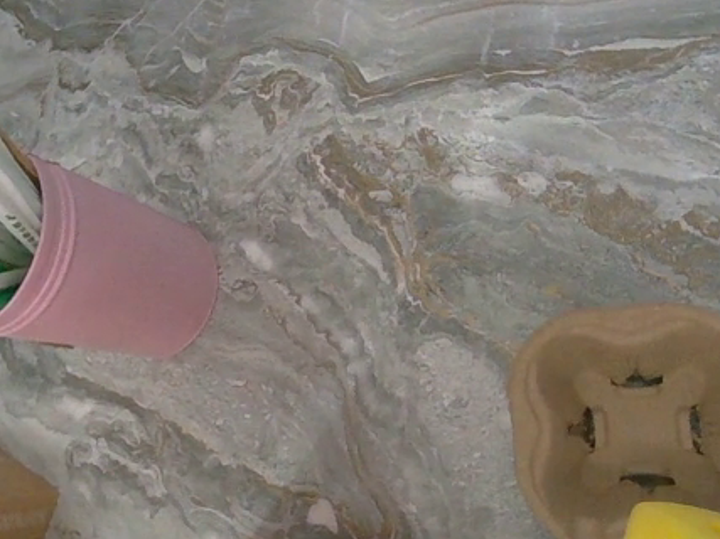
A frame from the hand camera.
- If I'm looking through this camera, how far away is point <381, 440> in centimetres?
= 39.5
- Estimate the distance between the camera and point <402, 388>. Give it in centimetres.
= 39.7
- Along the viewing direction, how far away is point <179, 169> in centimetres?
= 50.6
- Please report the distance between the lens and point <444, 248>. Give it in centimetres.
= 40.7
- Given point <236, 519> and point <623, 366>, return the one farther from the camera.
= point <236, 519>
- How far back from the lens is point <422, 448> in centimetres?
= 38.4
